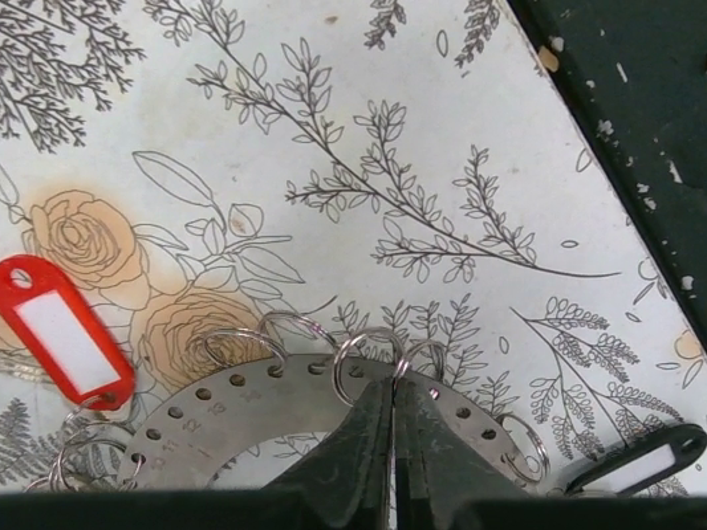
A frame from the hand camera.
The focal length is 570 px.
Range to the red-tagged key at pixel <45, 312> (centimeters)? 15 cm
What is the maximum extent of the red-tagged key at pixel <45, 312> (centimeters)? 5 cm
